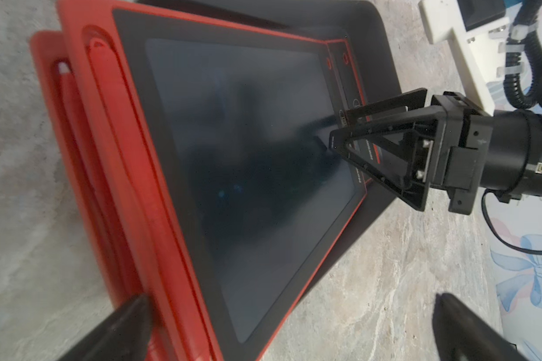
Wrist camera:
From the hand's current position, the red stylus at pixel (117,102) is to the left.
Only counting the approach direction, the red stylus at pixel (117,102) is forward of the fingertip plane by 0.022 metres.
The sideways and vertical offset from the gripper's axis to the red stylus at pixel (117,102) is 0.054 metres left and 0.057 metres up.
